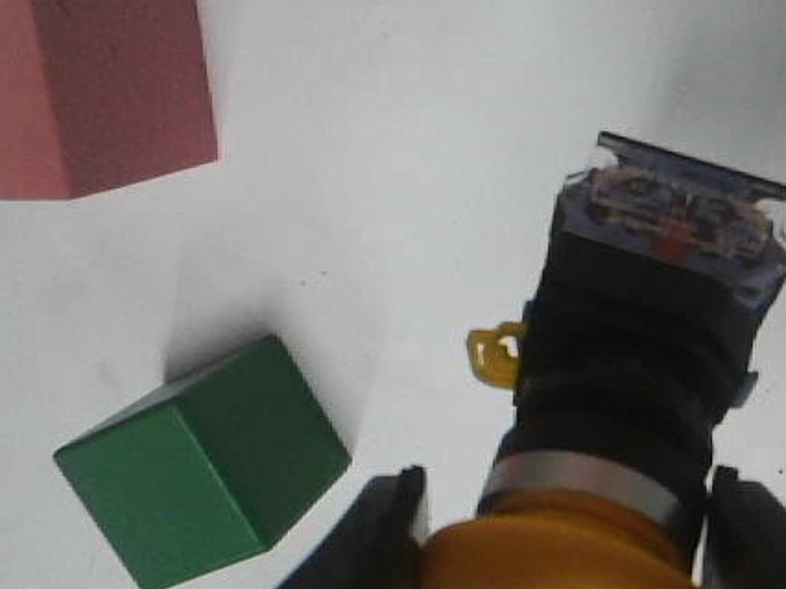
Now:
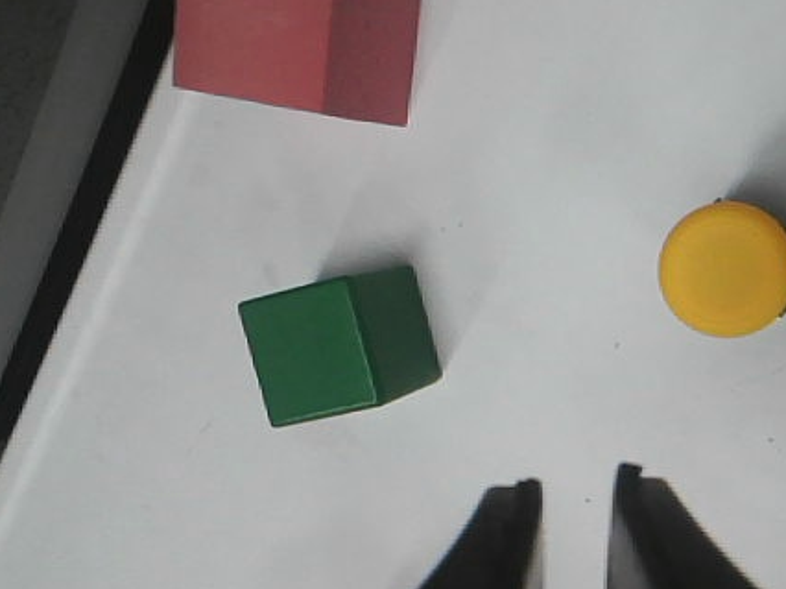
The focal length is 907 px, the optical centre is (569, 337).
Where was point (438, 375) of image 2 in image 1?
[347, 462]
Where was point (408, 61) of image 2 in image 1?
[194, 76]
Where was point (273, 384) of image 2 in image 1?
[129, 548]
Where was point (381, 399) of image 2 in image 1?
[268, 542]
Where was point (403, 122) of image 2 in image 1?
[212, 155]
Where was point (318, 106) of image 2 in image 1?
[63, 191]
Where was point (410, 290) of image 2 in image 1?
[281, 371]
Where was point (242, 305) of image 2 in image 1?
[61, 454]
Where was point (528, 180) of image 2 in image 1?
[398, 202]
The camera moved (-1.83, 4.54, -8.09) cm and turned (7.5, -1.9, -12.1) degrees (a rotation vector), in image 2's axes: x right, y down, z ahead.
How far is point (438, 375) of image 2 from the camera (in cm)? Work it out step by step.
Same point in image 1: (347, 462)
Lens distortion: small
With the camera's turn undone = (347, 462) rotated by (-7.5, 1.9, 12.1) degrees = (339, 536)
Parallax in y = 536 - 375 = 161 px
Pixels from centre = 536 - 337 = 199 px
Depth = (focal length * move down - pixels from centre * move ahead) / parallax = (907 * 4.54 - 199 * (-8.09)) / 161 = (4117.78 - (-1609.91)) / 161 = 5727.69 / 161 = 35.6 cm
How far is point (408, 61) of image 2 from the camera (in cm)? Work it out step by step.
Same point in image 1: (194, 76)
Lens distortion: small
With the camera's turn undone = (194, 76) rotated by (-7.5, 1.9, 12.1) degrees = (288, 136)
Parallax in x = 288 - 408 = -120 px
Pixels from centre = 288 - 569 = -281 px
Depth = (focal length * move right - pixels from centre * move ahead) / parallax = (907 * (-1.83) - (-281) * (-8.09)) / (-120) = (-1659.81 - 2273.29) / (-120) = -3933.1 / (-120) = 32.8 cm
